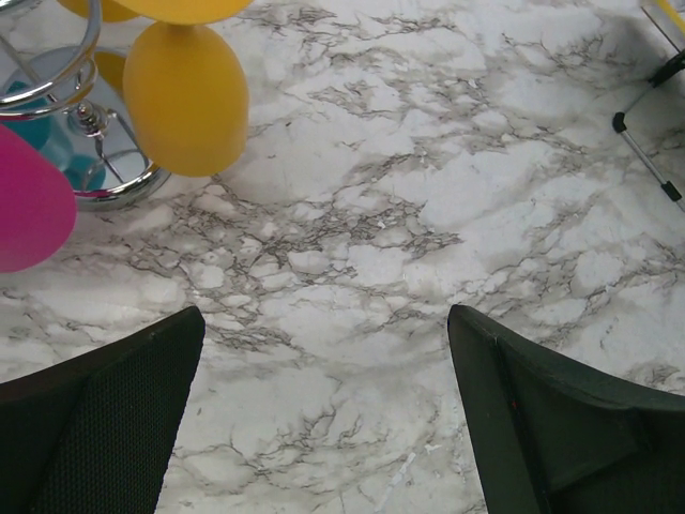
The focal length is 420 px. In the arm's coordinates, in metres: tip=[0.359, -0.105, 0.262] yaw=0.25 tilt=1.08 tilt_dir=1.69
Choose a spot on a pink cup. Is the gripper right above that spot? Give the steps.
Pink cup: pixel (36, 195)
Spot straight below the gripper: (273, 331)
Offset right in the picture ≈ -0.144 m
Offset up in the picture ≈ 0.072 m
Picture right, in the arm's axes = (cos(yaw), sin(yaw)) = (cos(0.25), sin(0.25)) = (0.969, 0.247)
Picture up, in the arm's axes = (-sin(yaw), cos(yaw)) = (-0.247, 0.969)
Move = offset right * picture right + offset up * picture up = -0.144 * (0.969, 0.247) + 0.072 * (-0.247, 0.969) = (-0.157, 0.034) m
New position = tip + move = (0.359, -0.105) + (-0.157, 0.034) = (0.202, -0.071) m
Length of the move = sqrt((-0.157)^2 + 0.034^2) = 0.161 m
Lined up (within 0.02 m)? 0.161 >= 0.02, so no
